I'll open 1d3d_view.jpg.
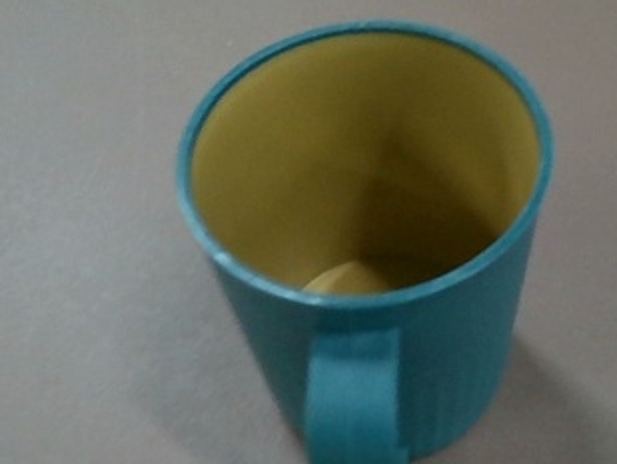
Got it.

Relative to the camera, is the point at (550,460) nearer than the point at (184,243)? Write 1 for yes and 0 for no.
1
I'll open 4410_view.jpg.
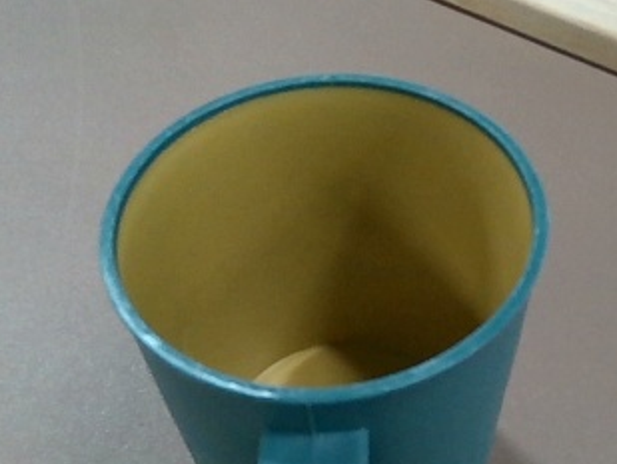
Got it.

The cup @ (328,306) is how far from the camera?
~221mm
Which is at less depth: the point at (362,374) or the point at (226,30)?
The point at (362,374)
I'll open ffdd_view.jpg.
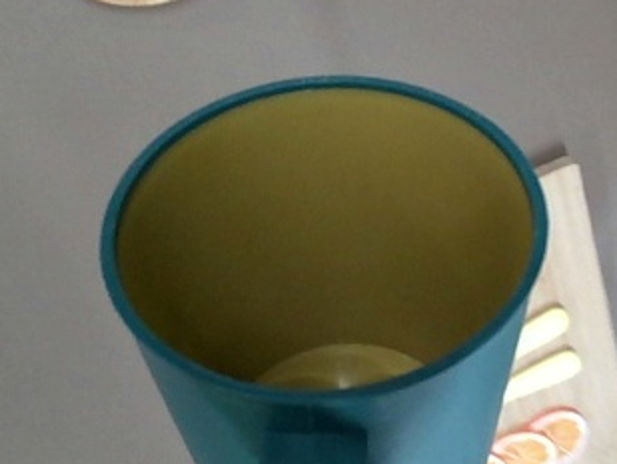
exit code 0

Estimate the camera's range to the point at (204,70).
~459mm
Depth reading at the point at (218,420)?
~137mm
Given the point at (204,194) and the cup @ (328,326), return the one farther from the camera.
The cup @ (328,326)
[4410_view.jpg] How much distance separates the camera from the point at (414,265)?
~201mm
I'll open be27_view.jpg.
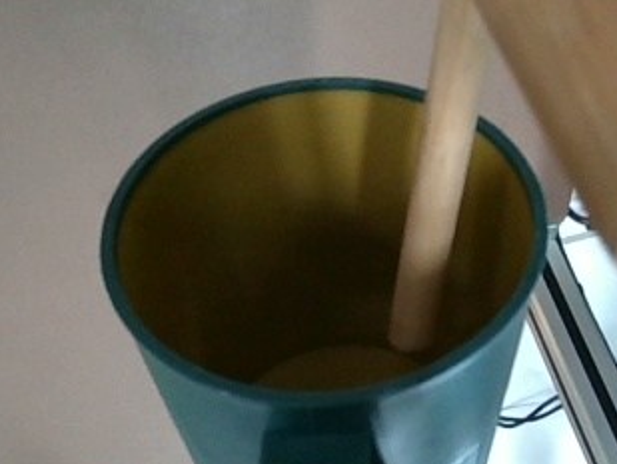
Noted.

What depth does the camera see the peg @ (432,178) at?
~135mm
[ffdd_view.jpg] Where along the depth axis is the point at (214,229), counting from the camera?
~185mm
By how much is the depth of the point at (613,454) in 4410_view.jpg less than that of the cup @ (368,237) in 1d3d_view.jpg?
52mm
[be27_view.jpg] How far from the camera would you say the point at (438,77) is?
~121mm
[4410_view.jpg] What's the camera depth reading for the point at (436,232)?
~190mm
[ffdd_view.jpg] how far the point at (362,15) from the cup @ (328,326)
~288mm
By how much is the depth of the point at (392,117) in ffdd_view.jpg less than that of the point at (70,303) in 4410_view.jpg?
89mm
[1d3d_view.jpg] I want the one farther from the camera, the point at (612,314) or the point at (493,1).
The point at (493,1)
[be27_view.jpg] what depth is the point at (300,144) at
~182mm
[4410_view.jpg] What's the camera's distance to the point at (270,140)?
~182mm
